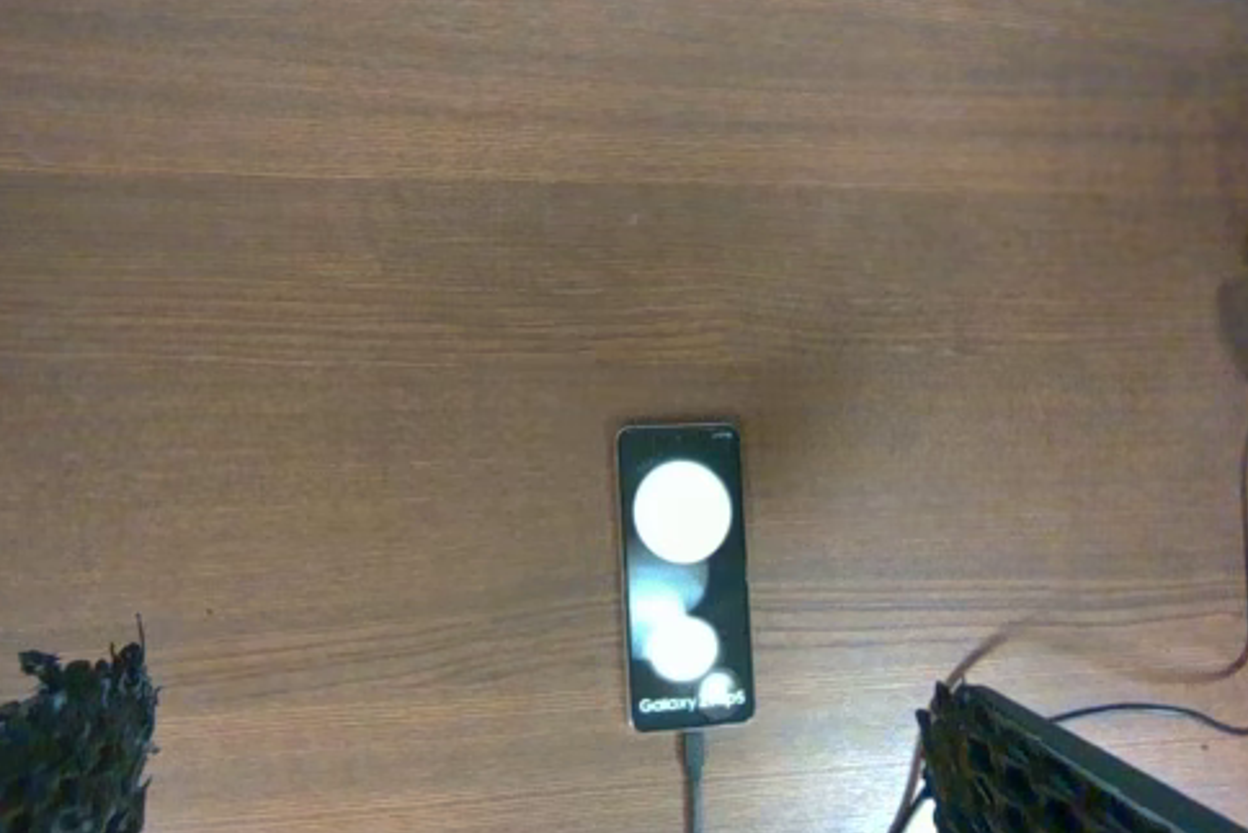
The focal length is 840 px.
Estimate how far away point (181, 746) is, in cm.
41.5
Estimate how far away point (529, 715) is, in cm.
44.4
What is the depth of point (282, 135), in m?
0.454
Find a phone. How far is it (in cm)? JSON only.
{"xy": [689, 661], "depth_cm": 45.5}
